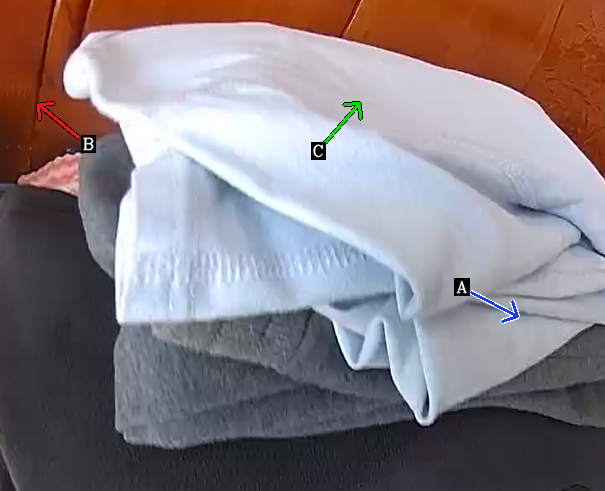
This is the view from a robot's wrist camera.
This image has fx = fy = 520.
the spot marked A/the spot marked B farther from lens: The spot marked B.
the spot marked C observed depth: 18.5 centimetres.
